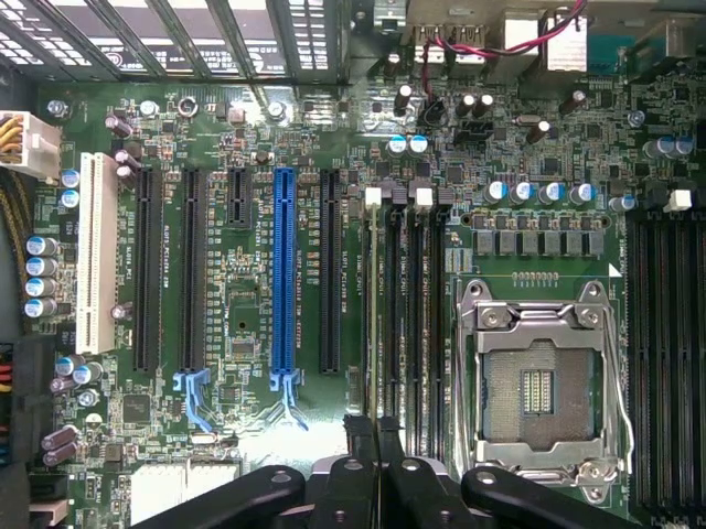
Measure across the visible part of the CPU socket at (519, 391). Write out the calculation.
Physical span ≈ 7.9 cm
Opposite edges: (454, 391), (623, 392)
Span in pixels = √((623 − 454)² + (392 − 391)²) = 169 px
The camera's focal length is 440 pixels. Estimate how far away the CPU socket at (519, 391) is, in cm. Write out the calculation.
Distance = focal length × physical span ÷ span in pixels = 440 × 7.9 ÷ 169 = 20.6 cm
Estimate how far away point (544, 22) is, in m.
0.178
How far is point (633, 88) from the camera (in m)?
0.209
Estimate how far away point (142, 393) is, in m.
0.197
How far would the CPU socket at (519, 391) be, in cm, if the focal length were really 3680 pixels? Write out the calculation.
Distance = focal length × physical span ÷ span in pixels = 3680 × 7.9 ÷ 169 = 172.0 cm
